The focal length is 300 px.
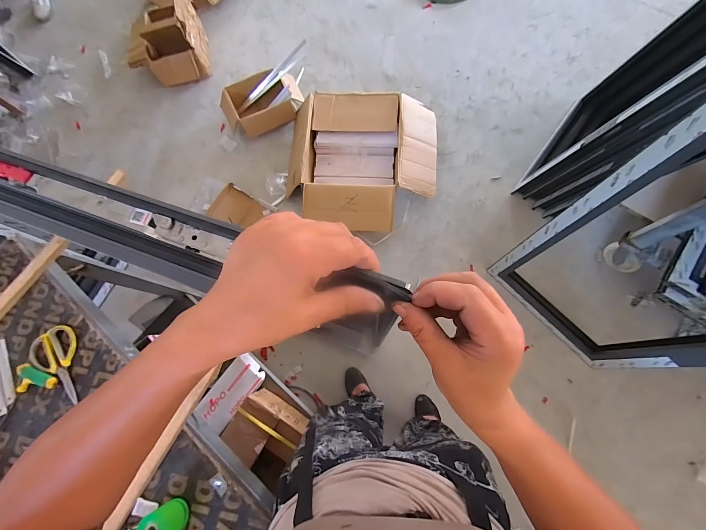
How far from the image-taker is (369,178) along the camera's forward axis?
165.5 cm

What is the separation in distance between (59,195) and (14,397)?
23.99 inches

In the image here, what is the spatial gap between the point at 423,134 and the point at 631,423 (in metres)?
1.547

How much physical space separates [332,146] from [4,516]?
1.624m

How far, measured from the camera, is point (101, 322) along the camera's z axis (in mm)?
667

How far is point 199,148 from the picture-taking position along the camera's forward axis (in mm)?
1798

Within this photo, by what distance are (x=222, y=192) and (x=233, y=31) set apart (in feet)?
3.996

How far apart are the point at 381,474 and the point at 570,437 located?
1303mm

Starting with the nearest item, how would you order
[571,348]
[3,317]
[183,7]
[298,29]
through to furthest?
[3,317]
[571,348]
[183,7]
[298,29]

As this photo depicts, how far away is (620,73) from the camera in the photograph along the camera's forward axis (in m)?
1.475

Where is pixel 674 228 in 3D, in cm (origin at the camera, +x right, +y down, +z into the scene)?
(112.8, -13.0, 106.3)

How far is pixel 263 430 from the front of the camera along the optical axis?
107.2cm

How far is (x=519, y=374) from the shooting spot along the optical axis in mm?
1329

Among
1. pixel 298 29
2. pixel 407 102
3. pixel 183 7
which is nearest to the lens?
pixel 407 102

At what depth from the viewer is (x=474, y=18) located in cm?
200.3

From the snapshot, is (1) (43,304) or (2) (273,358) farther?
(2) (273,358)

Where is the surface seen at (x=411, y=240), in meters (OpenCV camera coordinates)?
(0.291, -0.124, 1.517)

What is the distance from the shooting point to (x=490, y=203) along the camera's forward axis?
1.563 meters

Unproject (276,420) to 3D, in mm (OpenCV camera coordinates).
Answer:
(-270, 548, 1069)

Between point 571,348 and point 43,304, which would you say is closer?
point 43,304

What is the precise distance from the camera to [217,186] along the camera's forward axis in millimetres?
1651

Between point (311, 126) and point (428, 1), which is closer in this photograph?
point (311, 126)

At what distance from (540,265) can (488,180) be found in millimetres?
537
